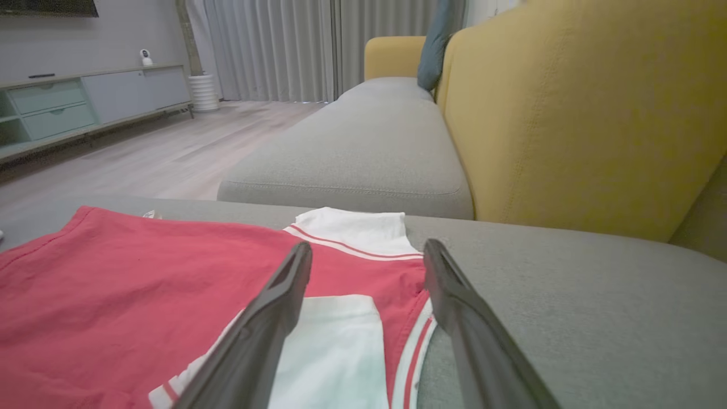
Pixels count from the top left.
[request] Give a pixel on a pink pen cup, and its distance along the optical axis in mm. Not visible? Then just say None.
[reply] None
[request] Check whether the distance from the camera to the spot at pixel x=162, y=392 exceeds 90 millimetres.
[reply] Yes
[request] How much distance separates the camera from the spot at pixel x=134, y=30? Report lengths in mm.
[reply] 2403 millimetres
[request] At which pixel can you see a yellow backrest, and how far away, in mm? Not visible? Then just say None.
[reply] x=568, y=113, 375 millimetres
